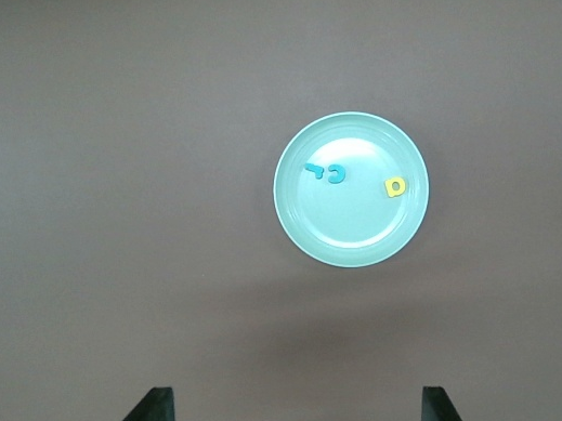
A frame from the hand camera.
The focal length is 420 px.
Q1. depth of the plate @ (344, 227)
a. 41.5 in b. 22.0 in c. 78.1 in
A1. b

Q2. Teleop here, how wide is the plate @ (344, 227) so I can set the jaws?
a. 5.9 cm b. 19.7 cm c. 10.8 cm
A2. b

